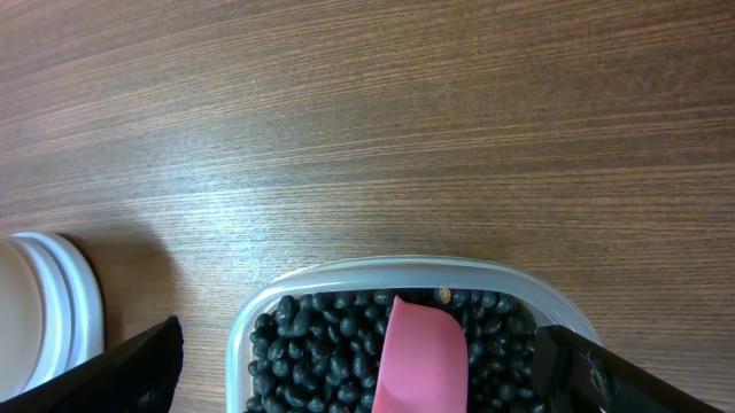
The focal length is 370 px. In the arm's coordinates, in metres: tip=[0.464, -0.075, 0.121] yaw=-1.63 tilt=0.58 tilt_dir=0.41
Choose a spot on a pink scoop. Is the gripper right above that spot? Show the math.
Pink scoop: at (422, 376)
Spot straight below the gripper: (411, 298)
Error right in the image ≈ 0.008 m
Error up in the image ≈ -0.026 m
Image right, in the arm's axes = (cos(yaw), sin(yaw)) = (cos(-1.63), sin(-1.63)) = (-0.059, -0.998)
Image up, in the arm's axes = (-sin(yaw), cos(yaw)) = (0.998, -0.059)
Move = error right × image right + error up × image up = 0.008 × (-0.059, -0.998) + (-0.026) × (0.998, -0.059) = (-0.026, -0.006) m
New position = tip + move = (0.464, -0.075) + (-0.026, -0.006) = (0.438, -0.081) m
Distance to move = √((-0.026)² + (-0.006)²) = 0.027 m
Lined up (within 0.02 m)? 0.027 ≥ 0.02, so no
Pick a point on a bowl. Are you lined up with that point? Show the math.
Bowl: at (419, 271)
Spot straight below the gripper: (411, 298)
Error right in the image ≈ 0.005 m
Error up in the image ≈ 0.013 m
Image right, in the arm's axes = (cos(yaw), sin(yaw)) = (cos(-1.63), sin(-1.63)) = (-0.059, -0.998)
Image up, in the arm's axes = (-sin(yaw), cos(yaw)) = (0.998, -0.059)
Move = error right × image right + error up × image up = 0.005 × (-0.059, -0.998) + 0.013 × (0.998, -0.059) = (0.013, -0.006) m
New position = tip + move = (0.464, -0.075) + (0.013, -0.006) = (0.477, -0.081) m
Distance to move = √(0.013² + (-0.006)²) = 0.014 m
Lined up (within 0.02 m)? 0.014 < 0.02, so yes
